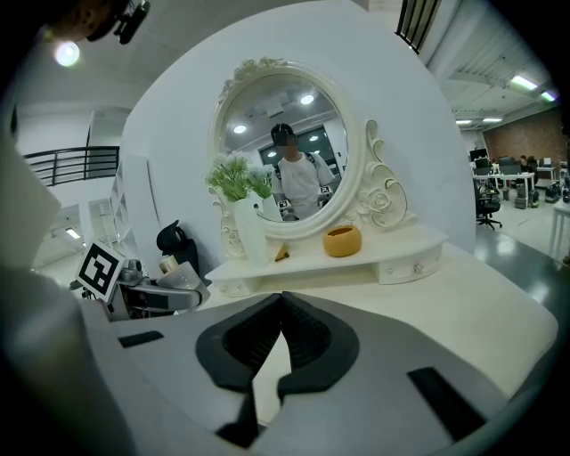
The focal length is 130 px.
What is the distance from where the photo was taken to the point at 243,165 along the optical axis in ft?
1.187

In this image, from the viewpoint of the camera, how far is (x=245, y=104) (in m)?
0.413

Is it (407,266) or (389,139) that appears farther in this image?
(389,139)

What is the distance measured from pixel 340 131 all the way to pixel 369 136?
0.092 m

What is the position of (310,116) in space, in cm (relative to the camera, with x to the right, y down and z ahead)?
(8.5, -36.8, 37.4)

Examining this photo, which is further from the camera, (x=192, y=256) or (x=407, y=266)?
(x=192, y=256)

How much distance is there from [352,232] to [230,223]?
1.382ft

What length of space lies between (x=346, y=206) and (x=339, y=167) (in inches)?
4.89

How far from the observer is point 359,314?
0.069 meters

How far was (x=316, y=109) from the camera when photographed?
356mm

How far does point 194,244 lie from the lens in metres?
0.651

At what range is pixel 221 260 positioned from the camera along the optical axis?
2.273 ft

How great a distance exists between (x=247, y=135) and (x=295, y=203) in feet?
1.081

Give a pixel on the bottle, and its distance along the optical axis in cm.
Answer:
[182, 276], 17.4 cm

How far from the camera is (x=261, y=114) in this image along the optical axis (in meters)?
0.421

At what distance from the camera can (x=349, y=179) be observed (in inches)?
13.14

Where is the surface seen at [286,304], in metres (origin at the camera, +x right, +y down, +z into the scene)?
(0.001, 0.060, 0.095)

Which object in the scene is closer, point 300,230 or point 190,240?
point 300,230
